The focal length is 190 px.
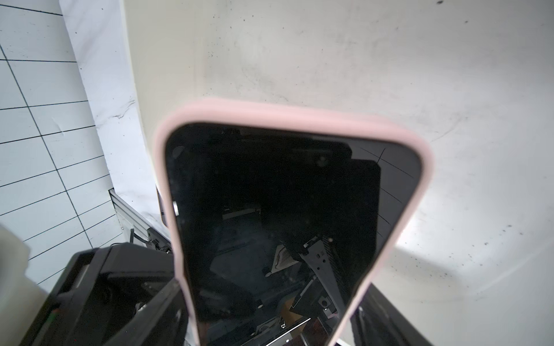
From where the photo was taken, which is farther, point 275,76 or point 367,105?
point 275,76

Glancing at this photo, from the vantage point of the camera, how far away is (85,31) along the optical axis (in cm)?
36.5

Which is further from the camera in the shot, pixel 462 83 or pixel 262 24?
pixel 262 24

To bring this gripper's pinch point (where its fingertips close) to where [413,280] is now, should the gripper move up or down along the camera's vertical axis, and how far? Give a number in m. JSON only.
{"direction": "down", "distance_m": 0.047}

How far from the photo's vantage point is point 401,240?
0.183 meters

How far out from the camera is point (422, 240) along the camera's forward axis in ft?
0.569

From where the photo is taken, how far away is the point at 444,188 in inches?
5.96

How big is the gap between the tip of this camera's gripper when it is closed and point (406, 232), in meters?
0.149

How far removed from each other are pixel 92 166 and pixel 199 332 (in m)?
0.679

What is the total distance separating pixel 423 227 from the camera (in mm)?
169

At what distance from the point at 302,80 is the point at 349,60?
0.043 meters

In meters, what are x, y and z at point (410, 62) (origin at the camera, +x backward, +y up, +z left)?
(-0.138, 0.074, -0.100)

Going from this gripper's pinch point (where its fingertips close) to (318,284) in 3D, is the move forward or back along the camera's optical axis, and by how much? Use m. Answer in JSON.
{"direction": "back", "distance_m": 0.031}

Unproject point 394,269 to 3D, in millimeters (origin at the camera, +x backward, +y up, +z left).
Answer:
(-196, -91, -126)

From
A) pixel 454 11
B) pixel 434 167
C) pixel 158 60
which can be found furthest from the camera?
pixel 158 60

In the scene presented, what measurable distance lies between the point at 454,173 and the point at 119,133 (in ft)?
1.837

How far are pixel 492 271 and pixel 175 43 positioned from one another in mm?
344

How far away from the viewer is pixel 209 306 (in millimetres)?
70

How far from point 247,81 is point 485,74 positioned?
18.9 centimetres

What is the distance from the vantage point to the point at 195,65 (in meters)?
0.235

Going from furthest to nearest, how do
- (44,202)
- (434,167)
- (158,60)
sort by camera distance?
(44,202), (158,60), (434,167)

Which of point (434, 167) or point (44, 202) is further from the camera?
point (44, 202)

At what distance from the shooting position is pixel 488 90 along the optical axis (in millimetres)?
123

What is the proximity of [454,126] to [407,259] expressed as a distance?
0.390 ft

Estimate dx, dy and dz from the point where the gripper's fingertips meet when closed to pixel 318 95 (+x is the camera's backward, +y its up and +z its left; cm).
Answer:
(-8.5, 11.8, -4.4)

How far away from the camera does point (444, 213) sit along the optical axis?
0.515 feet

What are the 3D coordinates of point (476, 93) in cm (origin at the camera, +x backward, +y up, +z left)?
(-12.7, 4.9, -13.5)
